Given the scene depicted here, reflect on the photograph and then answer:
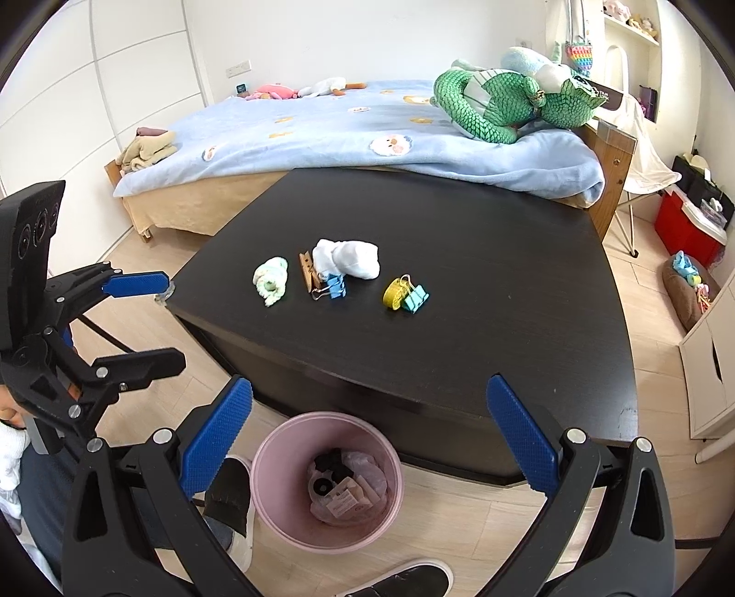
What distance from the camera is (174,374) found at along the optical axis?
0.403 ft

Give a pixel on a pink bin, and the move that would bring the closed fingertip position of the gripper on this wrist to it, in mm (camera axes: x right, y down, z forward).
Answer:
[271,464], offset (-146, 215, 229)

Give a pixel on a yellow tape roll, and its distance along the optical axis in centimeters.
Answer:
(395, 291), 25.9 centimeters

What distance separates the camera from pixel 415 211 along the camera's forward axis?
1.269 ft

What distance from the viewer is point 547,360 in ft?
0.69

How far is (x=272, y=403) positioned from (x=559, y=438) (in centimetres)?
60.2

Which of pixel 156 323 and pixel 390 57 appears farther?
pixel 390 57

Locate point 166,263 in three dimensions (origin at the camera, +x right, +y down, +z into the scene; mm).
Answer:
(-928, -157, 1062)

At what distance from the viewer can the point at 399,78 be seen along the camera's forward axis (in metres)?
1.21

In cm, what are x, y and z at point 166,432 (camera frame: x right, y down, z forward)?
(-6.2, 4.2, 6.4)

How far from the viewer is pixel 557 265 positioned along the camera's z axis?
287mm

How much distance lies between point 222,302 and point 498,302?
0.993 ft

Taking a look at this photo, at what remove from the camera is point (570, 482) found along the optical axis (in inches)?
1.79

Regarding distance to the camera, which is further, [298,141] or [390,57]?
[390,57]

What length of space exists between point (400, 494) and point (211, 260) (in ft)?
1.33

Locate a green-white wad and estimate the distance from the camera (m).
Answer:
(271,280), 0.279 m

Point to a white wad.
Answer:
(349, 258)

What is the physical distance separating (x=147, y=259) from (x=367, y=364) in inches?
57.14

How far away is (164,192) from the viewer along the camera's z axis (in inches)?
31.81

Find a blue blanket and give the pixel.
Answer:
(344, 128)

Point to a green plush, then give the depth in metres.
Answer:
(500,103), 0.420 metres

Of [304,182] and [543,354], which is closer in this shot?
[543,354]

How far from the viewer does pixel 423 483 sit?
459 mm
